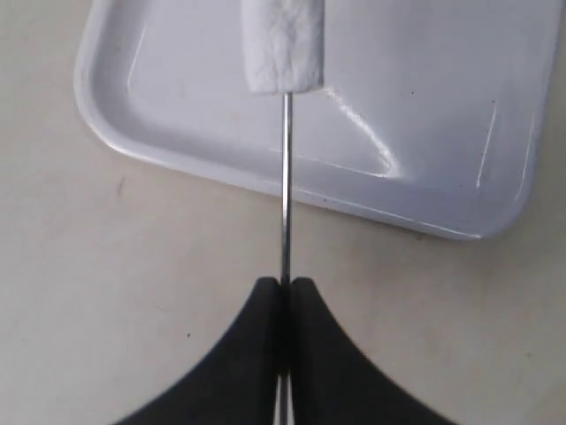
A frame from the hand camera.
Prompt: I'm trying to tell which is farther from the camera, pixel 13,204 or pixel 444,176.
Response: pixel 444,176

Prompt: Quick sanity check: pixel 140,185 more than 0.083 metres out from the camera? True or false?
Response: true

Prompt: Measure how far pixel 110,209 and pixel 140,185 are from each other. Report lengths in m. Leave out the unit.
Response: 0.015

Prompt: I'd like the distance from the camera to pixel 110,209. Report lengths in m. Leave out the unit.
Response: 0.176

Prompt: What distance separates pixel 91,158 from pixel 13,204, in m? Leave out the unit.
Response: 0.033

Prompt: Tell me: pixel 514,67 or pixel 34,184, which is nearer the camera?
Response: pixel 34,184

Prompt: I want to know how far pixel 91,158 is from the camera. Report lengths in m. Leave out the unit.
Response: 0.176

